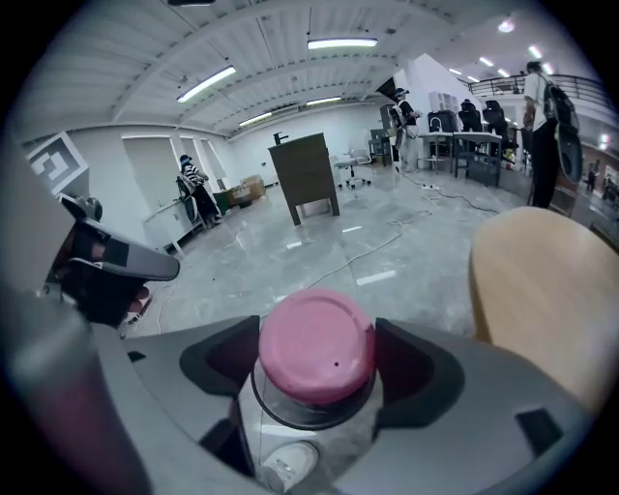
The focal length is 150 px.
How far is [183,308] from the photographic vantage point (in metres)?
0.779

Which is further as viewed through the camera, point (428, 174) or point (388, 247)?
point (428, 174)

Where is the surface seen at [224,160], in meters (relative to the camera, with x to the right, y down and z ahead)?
(-3.104, -3.069, 4.274)

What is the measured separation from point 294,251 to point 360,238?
0.466m

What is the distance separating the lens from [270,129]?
4.380 m

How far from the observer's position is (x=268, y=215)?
2.031m

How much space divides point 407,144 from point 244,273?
3.379m

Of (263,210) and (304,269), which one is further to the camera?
(263,210)

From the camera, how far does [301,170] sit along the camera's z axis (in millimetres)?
1127

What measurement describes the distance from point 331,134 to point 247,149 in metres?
3.194

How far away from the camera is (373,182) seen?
86.77 inches

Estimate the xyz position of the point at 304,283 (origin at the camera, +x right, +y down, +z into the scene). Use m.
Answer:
(-0.044, 0.188, 0.745)

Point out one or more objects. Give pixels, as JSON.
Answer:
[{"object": "pink lid", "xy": [316, 343]}]

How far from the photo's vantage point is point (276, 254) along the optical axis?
106.1 centimetres

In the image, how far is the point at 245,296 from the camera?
77.1 centimetres

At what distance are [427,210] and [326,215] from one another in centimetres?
93.9

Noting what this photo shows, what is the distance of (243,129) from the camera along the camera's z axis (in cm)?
425.9

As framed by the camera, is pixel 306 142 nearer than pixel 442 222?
No
